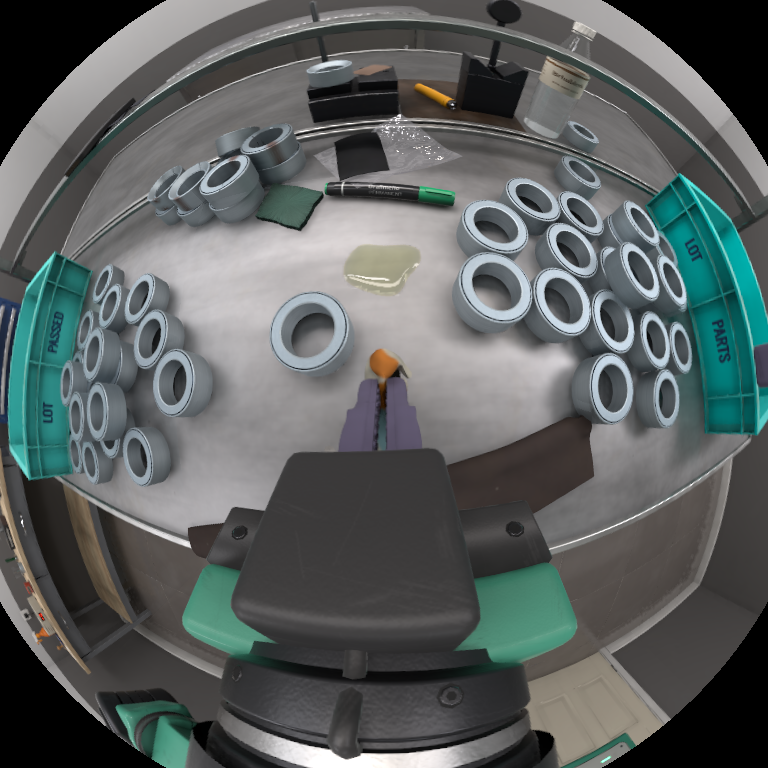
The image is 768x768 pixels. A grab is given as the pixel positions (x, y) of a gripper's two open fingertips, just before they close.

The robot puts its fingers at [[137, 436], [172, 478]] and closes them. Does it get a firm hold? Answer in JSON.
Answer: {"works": false, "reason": "blocked"}

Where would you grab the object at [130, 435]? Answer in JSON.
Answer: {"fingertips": [[152, 422], [155, 488]]}

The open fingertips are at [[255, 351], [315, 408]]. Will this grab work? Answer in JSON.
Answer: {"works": false, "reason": "slips"}

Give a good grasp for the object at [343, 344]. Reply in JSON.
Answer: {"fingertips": [[282, 376], [350, 300]]}

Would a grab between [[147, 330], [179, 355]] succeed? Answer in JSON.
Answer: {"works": false, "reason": "too_narrow"}

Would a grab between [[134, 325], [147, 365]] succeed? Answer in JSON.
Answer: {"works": false, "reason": "finger_hits_object"}

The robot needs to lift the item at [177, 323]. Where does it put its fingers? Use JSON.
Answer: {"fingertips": [[151, 373], [177, 311]]}

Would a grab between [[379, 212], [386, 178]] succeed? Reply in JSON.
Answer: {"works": true}

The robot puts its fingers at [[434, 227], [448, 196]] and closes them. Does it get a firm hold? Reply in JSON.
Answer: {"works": false, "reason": "off_balance"}

